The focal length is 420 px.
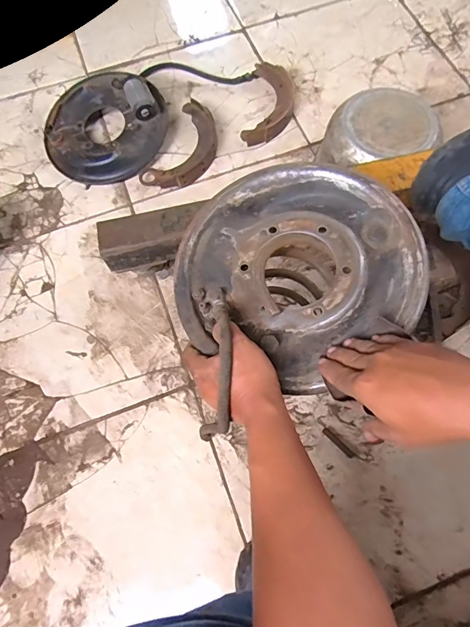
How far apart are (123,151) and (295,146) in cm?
36.2

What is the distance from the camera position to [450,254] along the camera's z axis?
30.52 inches

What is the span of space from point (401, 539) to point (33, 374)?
2.177 ft

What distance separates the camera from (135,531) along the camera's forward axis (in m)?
0.640

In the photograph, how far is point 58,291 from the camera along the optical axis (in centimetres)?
79.3

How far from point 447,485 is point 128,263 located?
61.1 centimetres

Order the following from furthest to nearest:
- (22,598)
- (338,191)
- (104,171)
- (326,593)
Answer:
(104,171) → (22,598) → (338,191) → (326,593)

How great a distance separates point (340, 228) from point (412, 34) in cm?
83.1

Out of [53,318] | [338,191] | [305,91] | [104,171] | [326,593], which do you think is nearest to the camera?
[326,593]

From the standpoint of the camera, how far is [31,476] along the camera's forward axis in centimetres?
68.1

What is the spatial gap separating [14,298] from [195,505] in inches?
20.02

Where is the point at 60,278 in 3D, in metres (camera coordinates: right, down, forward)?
(-0.338, -0.068, 0.803)

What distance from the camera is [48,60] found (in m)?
0.995

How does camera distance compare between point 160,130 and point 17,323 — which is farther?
point 160,130

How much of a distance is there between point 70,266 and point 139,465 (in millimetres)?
399

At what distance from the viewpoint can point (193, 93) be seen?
0.950 m

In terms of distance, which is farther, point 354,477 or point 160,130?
point 160,130

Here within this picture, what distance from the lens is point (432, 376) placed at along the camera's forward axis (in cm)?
29.3

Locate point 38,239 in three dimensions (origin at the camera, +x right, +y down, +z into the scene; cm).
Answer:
(-39.6, -14.9, 83.7)

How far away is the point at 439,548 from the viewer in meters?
0.626

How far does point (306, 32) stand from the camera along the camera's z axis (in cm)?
101.1

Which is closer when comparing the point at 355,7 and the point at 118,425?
the point at 118,425

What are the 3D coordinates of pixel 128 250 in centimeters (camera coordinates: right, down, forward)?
(-16.3, -9.7, 63.7)
